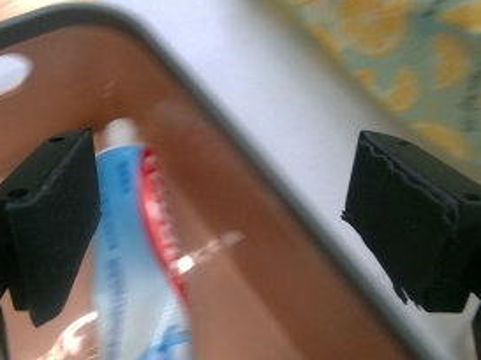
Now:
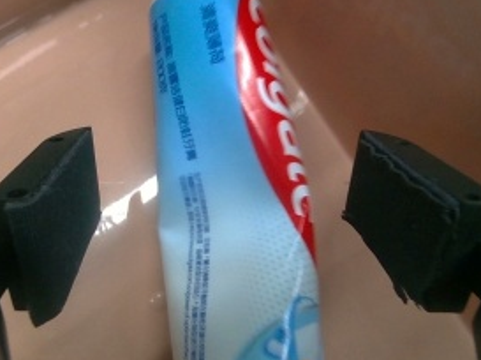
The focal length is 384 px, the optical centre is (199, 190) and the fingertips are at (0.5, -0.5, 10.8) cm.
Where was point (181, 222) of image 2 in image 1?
[105, 291]
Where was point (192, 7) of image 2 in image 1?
[114, 162]
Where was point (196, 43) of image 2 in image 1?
[116, 182]
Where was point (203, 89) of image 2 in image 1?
[119, 207]
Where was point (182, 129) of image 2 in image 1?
[107, 232]
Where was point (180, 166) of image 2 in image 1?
[107, 254]
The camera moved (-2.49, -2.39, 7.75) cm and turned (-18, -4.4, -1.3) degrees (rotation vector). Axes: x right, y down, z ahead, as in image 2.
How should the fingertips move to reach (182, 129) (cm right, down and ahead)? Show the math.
In image 1: (107, 232)
Lens distortion: small
Corrected for the turn = (107, 232) rotated by (18, 4.4, 1.3) degrees = (137, 109)
Parallax in x = 137 - 182 = -45 px
Pixels from centre = 137 - 199 = -62 px
Depth = (focal length * move right - pixels from centre * move ahead) / parallax = (384 * (-2.49) - (-62) * 7.75) / (-45) = (-956.16 - (-480.5)) / (-45) = -475.66 / (-45) = 10.6 cm
Right of the camera = (x - centre x) * depth / focal length = (182 - 199) * 10.6 / 384 = -0.5 cm
Down from the camera = (y - centre y) * depth / focal length = (129 - 190) * 10.6 / 384 = -1.7 cm
From the fingertips = (right, down, depth) - fingertips = (-0.5, -1.7, 10.6) - (0.5, -0.5, 10.8) = (-1.0, -1.2, -0.2) cm
Between the fingers? maybe
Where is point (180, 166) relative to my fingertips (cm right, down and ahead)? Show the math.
In image 1: (107, 254)
Lens distortion: small
Corrected for the turn = (107, 254) rotated by (18, 4.4, 1.3) degrees = (138, 131)
Parallax in x = 138 - 180 = -42 px
Pixels from centre = 138 - 199 = -61 px
Depth = (focal length * move right - pixels from centre * move ahead) / parallax = (384 * (-2.49) - (-61) * 7.75) / (-42) = (-956.16 - (-472.75)) / (-42) = -483.41 / (-42) = 11.5 cm
Right of the camera = (x - centre x) * depth / focal length = (180 - 199) * 11.5 / 384 = -0.6 cm
Down from the camera = (y - centre y) * depth / focal length = (166 - 190) * 11.5 / 384 = -0.7 cm
From the fingertips = (right, down, depth) - fingertips = (-0.6, -0.7, 11.5) - (0.5, -0.5, 10.8) = (-1.1, -0.2, 0.7) cm
Between the fingers? maybe
